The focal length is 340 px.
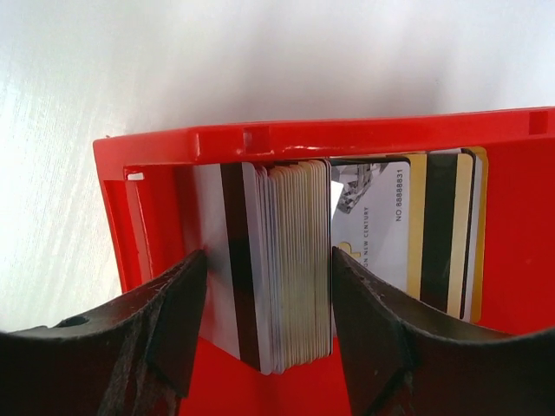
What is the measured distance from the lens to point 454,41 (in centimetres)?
18.9

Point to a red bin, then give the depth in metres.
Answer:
(347, 137), 0.105 metres

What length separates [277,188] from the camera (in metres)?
0.125

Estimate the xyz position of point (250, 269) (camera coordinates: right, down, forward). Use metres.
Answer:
(-0.011, 0.025, 0.132)

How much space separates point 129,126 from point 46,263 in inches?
3.06

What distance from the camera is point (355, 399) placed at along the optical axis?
0.105 meters

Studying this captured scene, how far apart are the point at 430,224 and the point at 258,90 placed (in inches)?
4.17

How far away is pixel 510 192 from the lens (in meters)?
0.201

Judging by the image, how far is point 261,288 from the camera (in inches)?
5.13

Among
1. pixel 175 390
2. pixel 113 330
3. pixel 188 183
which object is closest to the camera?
pixel 113 330

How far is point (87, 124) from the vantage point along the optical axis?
0.157 meters

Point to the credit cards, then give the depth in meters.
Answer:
[290,260], 0.133 meters

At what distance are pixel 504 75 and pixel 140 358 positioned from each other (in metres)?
0.229

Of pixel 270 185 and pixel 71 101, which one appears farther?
pixel 71 101

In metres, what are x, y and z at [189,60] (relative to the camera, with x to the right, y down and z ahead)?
(-0.042, -0.067, 0.162)

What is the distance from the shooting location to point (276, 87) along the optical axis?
0.172 metres

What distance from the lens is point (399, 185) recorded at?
0.155m

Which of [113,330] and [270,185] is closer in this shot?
[113,330]
